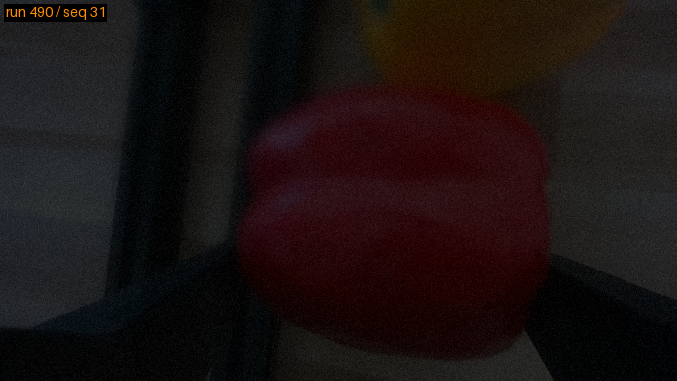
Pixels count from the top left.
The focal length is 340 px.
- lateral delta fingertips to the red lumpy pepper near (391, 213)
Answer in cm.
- About 0.1 centimetres right, I think.
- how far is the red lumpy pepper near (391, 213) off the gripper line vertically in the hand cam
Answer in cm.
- Approximately 2.6 centimetres up.
